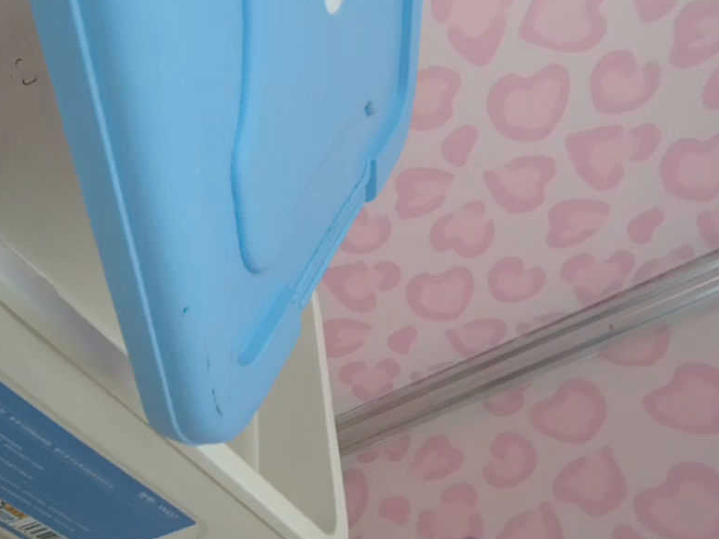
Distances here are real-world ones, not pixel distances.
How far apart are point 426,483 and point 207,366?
0.581 m

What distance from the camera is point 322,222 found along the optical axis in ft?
0.820

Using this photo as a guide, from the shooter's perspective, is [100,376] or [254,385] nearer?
[254,385]

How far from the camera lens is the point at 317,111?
0.217 meters

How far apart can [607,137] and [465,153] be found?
0.129 metres

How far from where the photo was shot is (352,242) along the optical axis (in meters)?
0.656

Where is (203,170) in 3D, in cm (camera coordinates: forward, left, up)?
(14.9, 3.9, 2.3)

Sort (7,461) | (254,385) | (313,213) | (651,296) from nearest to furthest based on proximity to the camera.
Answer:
(254,385), (313,213), (7,461), (651,296)

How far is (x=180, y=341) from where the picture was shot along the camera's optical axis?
0.160 meters

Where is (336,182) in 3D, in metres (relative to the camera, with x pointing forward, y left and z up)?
(0.256, 0.011, 0.034)

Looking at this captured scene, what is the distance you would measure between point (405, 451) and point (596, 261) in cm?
28.4

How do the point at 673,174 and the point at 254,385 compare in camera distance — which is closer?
the point at 254,385

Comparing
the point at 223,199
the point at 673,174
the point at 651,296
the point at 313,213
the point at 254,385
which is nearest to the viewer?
the point at 223,199

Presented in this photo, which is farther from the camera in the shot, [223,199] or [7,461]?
[7,461]

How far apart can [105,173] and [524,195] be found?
56.2cm

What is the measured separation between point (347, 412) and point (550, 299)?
0.861ft

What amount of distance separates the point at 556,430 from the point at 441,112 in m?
0.324

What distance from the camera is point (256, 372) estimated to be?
0.206 meters

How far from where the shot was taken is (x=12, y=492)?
30.8cm

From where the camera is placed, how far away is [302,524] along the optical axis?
332mm

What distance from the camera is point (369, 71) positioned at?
0.889 feet

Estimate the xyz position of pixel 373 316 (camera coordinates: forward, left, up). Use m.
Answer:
(0.708, -0.009, -0.047)

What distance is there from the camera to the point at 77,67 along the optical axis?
11.4cm
